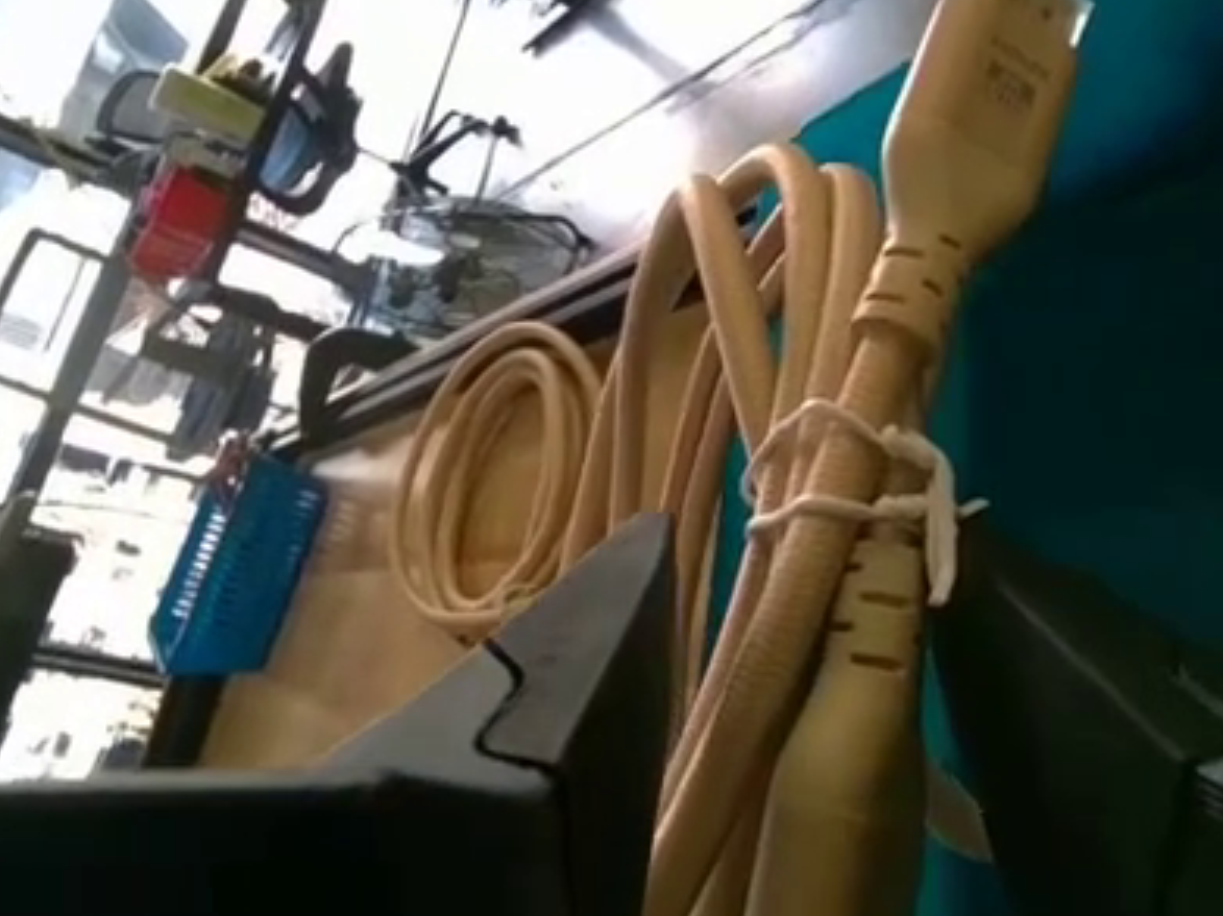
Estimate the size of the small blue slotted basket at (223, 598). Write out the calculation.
Real size ~ 14.4 cm
Edges: (194, 674), (281, 463)
Apparent size = sqrt((281 - 194)**2 + (674 - 463)**2) = 228 px
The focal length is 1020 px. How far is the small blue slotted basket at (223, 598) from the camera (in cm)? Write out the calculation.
Depth = focal length * real size / apparent size = 1020 * 14.4 / 228 = 64.4 cm
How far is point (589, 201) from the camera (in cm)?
264.0
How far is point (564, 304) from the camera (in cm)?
44.3
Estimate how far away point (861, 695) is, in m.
0.09
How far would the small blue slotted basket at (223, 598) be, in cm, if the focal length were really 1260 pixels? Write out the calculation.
Depth = focal length * real size / apparent size = 1260 * 14.4 / 228 = 79.6 cm
